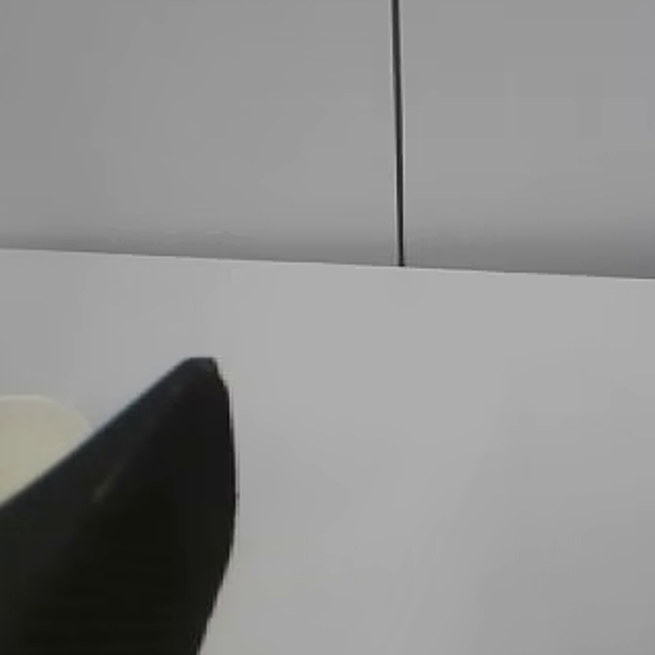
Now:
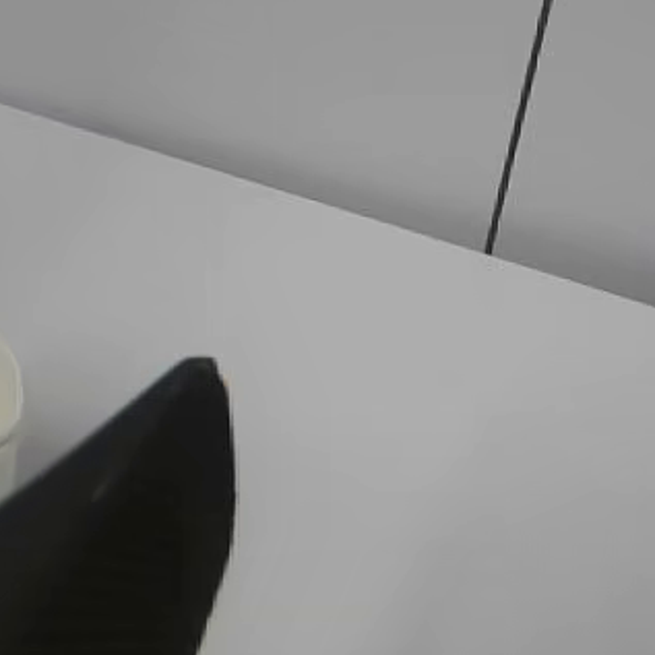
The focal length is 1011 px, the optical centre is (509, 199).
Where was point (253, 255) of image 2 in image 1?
[221, 313]
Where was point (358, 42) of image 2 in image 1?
[261, 129]
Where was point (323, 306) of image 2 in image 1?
[286, 338]
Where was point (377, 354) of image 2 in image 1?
[335, 362]
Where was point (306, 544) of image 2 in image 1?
[317, 504]
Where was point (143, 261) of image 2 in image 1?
[138, 340]
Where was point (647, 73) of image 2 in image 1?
[487, 100]
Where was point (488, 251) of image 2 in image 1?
[405, 263]
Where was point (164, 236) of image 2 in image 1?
[148, 317]
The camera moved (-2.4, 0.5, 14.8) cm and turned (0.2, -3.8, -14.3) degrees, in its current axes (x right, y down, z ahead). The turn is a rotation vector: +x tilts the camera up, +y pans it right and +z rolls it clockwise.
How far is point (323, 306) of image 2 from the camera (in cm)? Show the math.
Match in image 1: (286, 338)
Lens distortion: small
Without the rotation = (286, 338) rotated by (-0.2, 3.8, 14.3) degrees = (327, 289)
Shift in y = 289 − 306 = -17 px
Pixels from centre = 289 − 199 = 90 px
Depth = (focal length × move down − pixels from centre × move ahead) / shift = (1011 × 0.5 − 90 × 14.8) / (-17) = (505.5 − 1332) / (-17) = -826.5 / (-17) = 48.6 cm
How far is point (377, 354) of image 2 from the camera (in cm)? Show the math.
Match in image 1: (335, 362)
Lens distortion: small
Without the rotation = (335, 362) rotated by (-0.2, 3.8, 14.3) degrees = (368, 325)
Shift in y = 325 − 354 = -29 px
Pixels from centre = 325 − 199 = 126 px
Depth = (focal length × move down − pixels from centre × move ahead) / shift = (1011 × 0.5 − 126 × 14.8) / (-29) = (505.5 − 1864.8) / (-29) = -1359.3 / (-29) = 46.9 cm
